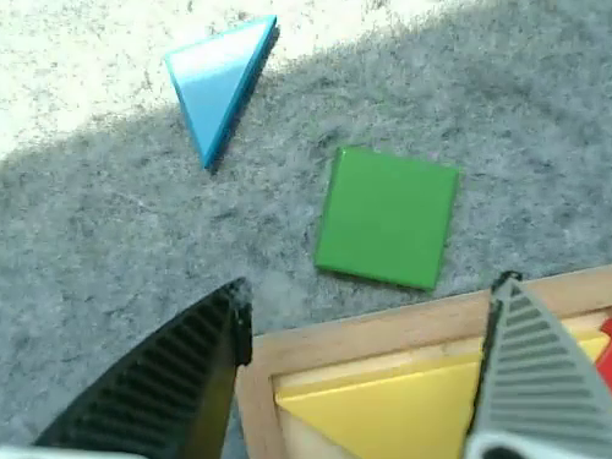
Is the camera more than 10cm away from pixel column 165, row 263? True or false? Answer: true
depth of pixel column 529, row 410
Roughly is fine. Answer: about 8cm
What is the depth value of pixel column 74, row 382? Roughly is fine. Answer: about 16cm
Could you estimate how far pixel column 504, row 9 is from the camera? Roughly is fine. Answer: about 16cm
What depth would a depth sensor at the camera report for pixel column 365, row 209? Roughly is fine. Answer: about 16cm
